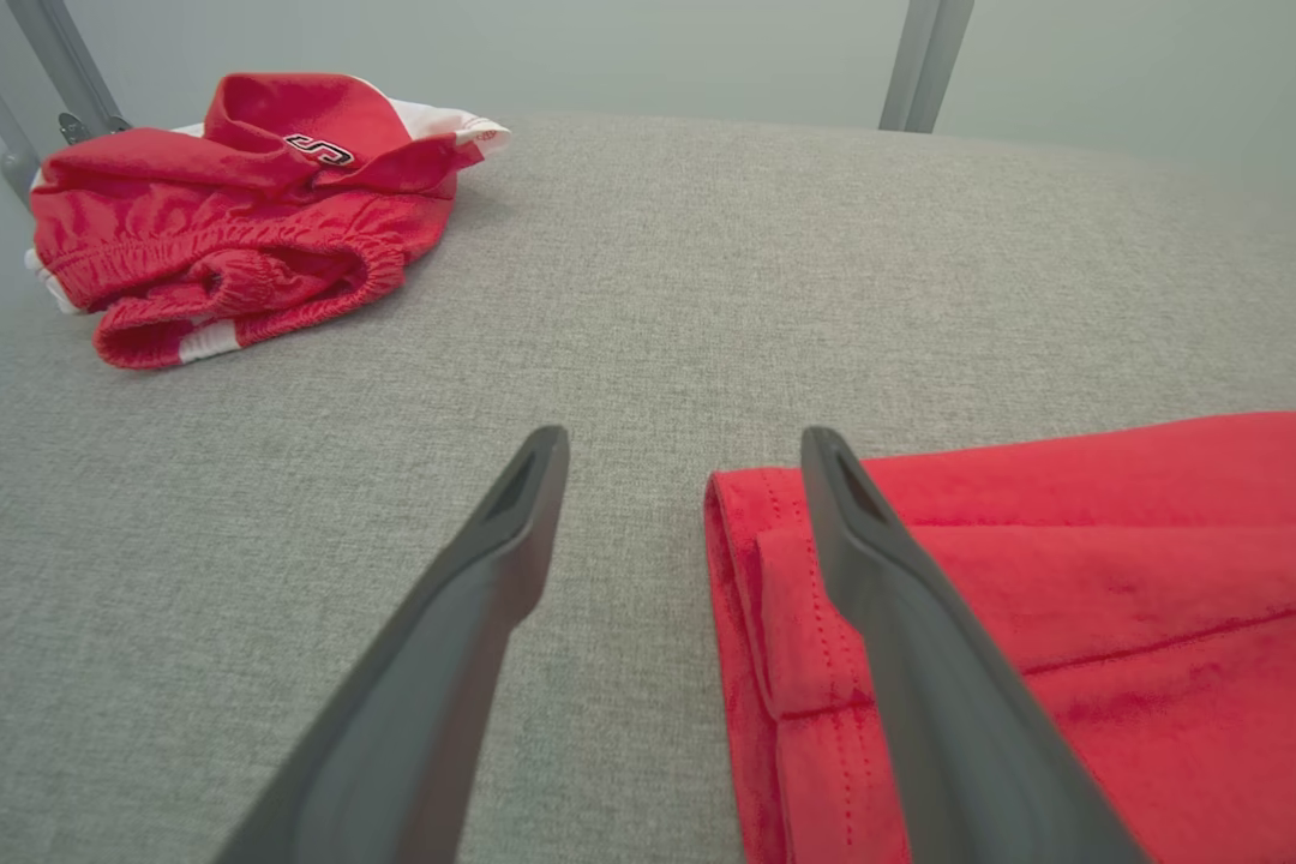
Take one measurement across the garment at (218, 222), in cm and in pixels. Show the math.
Real span ≈ 16.3 cm
Opposite edges: (53, 293), (473, 115)
Span in the image = √((473 - 53)² + (293 - 115)²) = 456 px
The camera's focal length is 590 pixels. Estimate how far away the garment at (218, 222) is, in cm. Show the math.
Distance = focal length × real span / span in the image = 590 × 16.3 / 456 = 21.1 cm
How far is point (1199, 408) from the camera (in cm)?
19.5
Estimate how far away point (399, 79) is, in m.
0.65
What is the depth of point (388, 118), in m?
0.25
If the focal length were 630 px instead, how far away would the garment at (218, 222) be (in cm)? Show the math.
Distance = focal length × real span / span in the image = 630 × 16.3 / 456 = 22.5 cm
